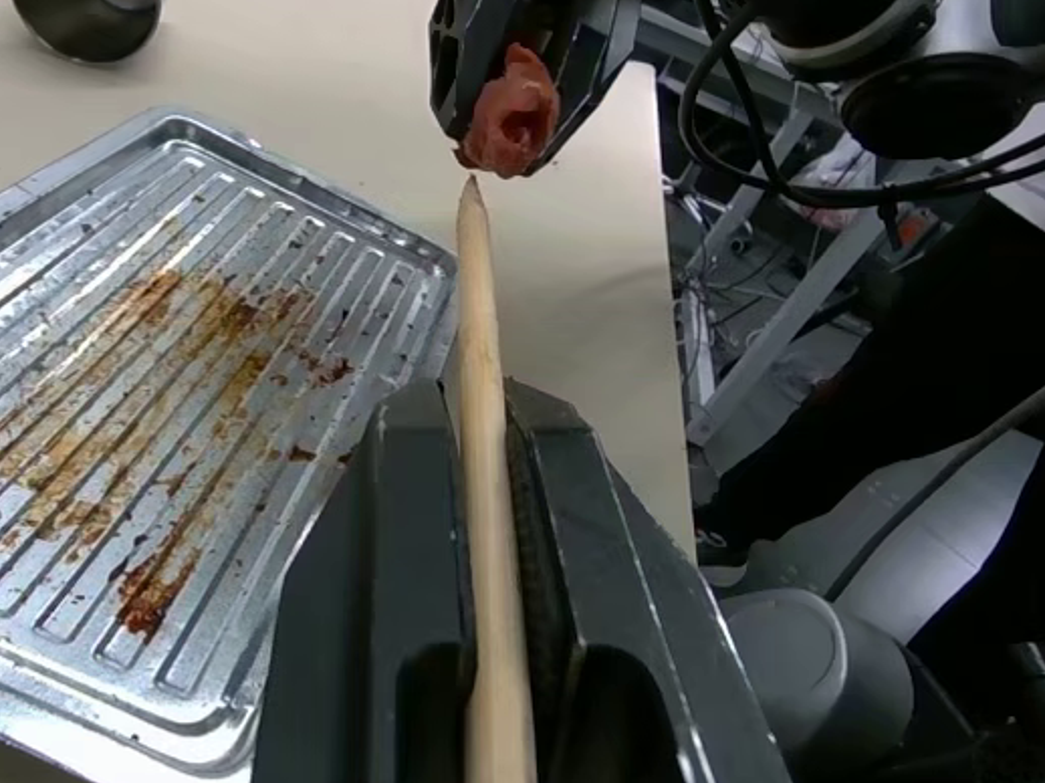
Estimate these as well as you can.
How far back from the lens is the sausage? about 14.3 cm
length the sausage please about 2.2 cm
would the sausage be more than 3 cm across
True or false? false
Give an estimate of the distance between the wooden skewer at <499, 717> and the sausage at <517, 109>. about 11.1 cm
